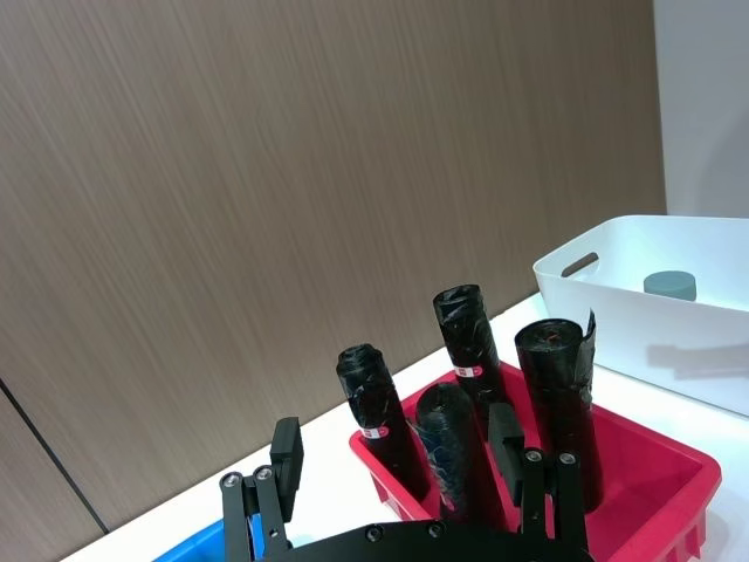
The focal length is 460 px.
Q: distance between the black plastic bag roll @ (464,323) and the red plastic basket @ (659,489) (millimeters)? approx 194mm
